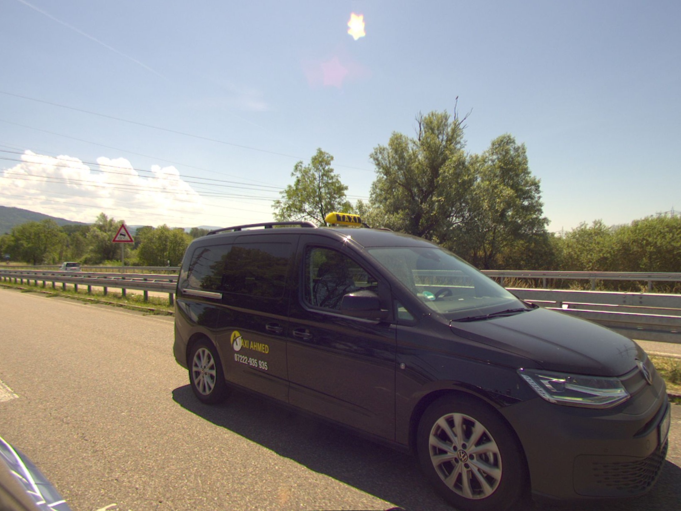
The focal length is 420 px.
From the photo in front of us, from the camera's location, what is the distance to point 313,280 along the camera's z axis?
215 inches

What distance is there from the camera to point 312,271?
224 inches

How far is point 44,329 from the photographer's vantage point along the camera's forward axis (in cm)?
995

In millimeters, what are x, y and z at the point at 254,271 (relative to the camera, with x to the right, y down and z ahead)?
(-1197, 218, 5929)

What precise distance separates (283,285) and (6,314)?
11617 millimetres

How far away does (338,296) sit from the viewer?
5.20 metres

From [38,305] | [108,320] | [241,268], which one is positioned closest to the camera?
[241,268]

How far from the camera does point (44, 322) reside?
11.2m

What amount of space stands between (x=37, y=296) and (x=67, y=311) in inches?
351

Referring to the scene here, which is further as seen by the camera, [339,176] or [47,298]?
[339,176]

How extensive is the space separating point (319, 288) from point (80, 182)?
151 feet

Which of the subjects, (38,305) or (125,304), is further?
(38,305)

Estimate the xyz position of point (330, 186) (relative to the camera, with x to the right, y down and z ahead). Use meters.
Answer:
(-1.08, -6.82, 43.34)

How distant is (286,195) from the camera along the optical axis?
37746 millimetres

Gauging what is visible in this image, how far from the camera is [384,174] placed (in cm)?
3717

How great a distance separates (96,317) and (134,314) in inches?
41.7

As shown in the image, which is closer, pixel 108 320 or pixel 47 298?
pixel 108 320

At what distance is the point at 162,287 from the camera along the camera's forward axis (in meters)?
5.27

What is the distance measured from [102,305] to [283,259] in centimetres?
1250

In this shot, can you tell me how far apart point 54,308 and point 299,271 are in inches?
498

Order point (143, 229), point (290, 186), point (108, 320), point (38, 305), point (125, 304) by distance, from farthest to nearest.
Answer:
point (143, 229), point (290, 186), point (38, 305), point (125, 304), point (108, 320)

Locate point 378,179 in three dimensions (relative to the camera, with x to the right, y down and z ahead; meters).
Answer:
(3.44, -6.82, 39.13)

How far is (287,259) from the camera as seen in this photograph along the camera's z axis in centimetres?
578
